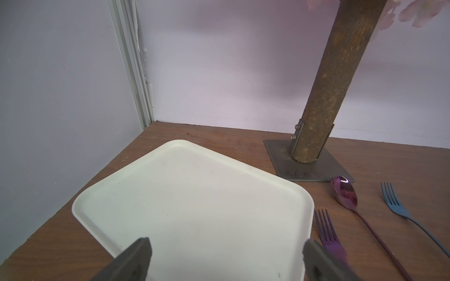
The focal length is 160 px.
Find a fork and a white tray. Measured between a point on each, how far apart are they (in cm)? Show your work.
Fork: at (392, 201), depth ≈ 27.9 cm
White tray: at (224, 218), depth ≈ 24.4 cm
Offset across the image ≈ 29.9 cm
Depth offset = 27.9 - 24.4 = 3.5 cm
Total distance = √(offset across the image² + depth offset²) = √(29.9² + 3.5²) = 30.1 cm
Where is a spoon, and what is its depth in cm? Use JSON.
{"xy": [343, 188], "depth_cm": 28.0}
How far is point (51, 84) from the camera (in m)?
0.25
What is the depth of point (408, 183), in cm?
32.3
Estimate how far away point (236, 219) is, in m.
0.24
